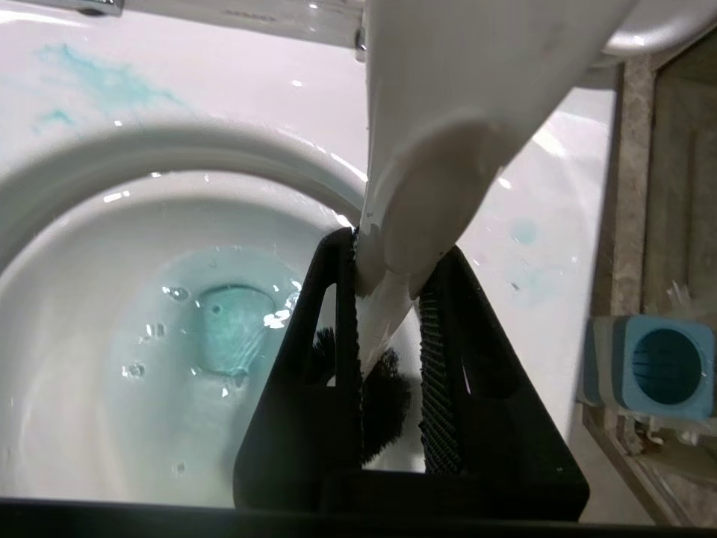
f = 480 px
How far does point (573,265) lie from the point of view of this shot?
a) 425 mm
b) 155 mm
c) 257 mm
-> c
I need to know: is point (201,139) over 100 mm from the camera?
a) No
b) Yes
-> b
Need depth of the blue brush holder at pixel (662,366) from the camera.
a) 539 mm
b) 1157 mm
-> a
is point (545,210) nearer to camera compared to point (680,109)
a) Yes
b) No
-> a
Looking from the camera, how much further away is point (644,219) than point (62,90)?
a) 298 mm
b) 706 mm
c) 459 mm
d) 1088 mm
-> c
From the camera, how far is point (518,259)?
a) 141 mm
b) 252 mm
c) 79 mm
d) 44 mm
-> b
